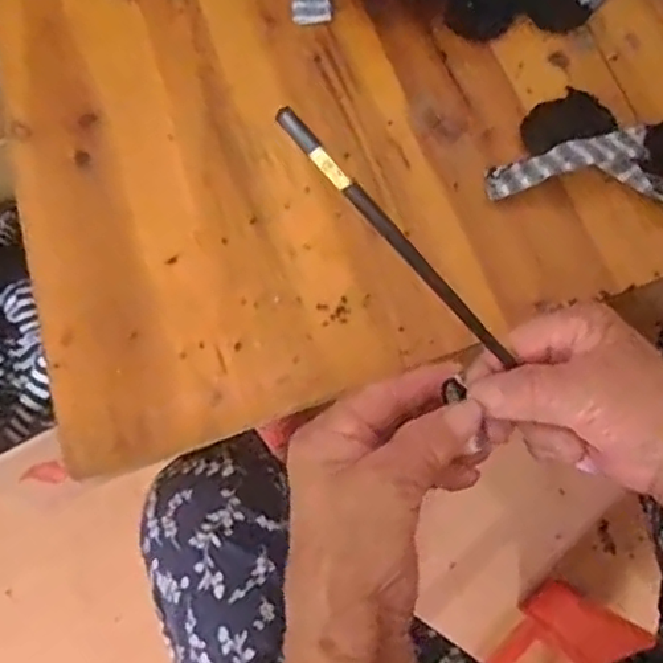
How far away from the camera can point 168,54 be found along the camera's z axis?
2.150 ft

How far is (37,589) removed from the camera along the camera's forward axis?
1.00m

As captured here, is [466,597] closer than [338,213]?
No

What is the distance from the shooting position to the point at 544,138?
0.60 metres

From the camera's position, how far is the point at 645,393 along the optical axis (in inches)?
13.02

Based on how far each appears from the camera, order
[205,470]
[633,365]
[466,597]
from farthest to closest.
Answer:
[466,597] → [205,470] → [633,365]

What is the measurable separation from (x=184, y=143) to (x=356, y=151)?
137 millimetres

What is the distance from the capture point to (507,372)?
352 millimetres

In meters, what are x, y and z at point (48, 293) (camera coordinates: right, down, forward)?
(-0.202, -0.030, 0.591)

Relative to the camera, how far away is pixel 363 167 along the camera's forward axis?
617mm

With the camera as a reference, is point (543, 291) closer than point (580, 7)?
Yes

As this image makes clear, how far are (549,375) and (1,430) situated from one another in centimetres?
71.1

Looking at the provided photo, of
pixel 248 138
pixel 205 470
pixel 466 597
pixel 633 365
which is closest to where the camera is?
pixel 633 365

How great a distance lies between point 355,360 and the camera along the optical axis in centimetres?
56.1

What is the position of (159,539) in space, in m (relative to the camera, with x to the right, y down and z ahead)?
(-0.111, 0.135, 0.548)

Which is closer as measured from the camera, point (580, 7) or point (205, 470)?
point (205, 470)

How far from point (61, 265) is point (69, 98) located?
150 mm

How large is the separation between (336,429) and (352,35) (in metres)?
0.43

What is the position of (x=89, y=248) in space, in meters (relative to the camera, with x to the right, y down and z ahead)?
(-0.178, -0.064, 0.601)

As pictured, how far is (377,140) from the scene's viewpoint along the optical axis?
2.040 feet

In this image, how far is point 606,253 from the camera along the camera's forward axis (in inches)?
22.64

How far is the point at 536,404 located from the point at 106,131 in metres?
0.45

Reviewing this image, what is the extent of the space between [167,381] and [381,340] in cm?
15.2
